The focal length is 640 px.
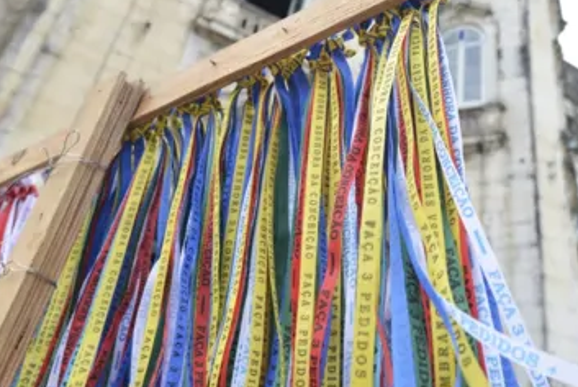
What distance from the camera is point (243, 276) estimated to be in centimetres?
257

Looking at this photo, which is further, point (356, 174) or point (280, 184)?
point (280, 184)

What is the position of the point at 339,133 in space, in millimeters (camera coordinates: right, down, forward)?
(203, -238, 2542)

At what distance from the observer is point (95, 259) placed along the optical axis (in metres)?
3.02

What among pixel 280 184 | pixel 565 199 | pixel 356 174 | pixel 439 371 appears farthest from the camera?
pixel 565 199

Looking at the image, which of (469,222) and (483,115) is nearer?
(469,222)

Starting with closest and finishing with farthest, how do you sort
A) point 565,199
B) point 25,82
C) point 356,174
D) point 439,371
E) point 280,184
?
point 439,371 < point 356,174 < point 280,184 < point 25,82 < point 565,199

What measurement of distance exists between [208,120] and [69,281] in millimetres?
883

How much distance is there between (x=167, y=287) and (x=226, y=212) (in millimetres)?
381

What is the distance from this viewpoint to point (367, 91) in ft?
8.28

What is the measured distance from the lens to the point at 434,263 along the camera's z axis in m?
2.03

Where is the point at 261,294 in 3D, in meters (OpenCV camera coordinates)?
(-0.09, 0.36, 2.47)

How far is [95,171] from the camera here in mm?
2702

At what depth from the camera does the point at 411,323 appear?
2047 mm

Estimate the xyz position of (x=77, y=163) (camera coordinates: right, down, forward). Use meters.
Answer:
(-0.81, -0.13, 2.67)

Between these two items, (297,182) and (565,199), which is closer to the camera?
(297,182)

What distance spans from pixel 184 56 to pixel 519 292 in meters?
6.39

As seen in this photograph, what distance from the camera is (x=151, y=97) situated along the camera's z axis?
2983mm

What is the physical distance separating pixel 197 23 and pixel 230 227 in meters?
8.10

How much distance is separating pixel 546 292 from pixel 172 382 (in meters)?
8.55

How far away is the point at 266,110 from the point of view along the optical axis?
9.36ft

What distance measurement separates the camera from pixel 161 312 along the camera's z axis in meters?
2.78

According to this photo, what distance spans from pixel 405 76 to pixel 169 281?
1.29 m
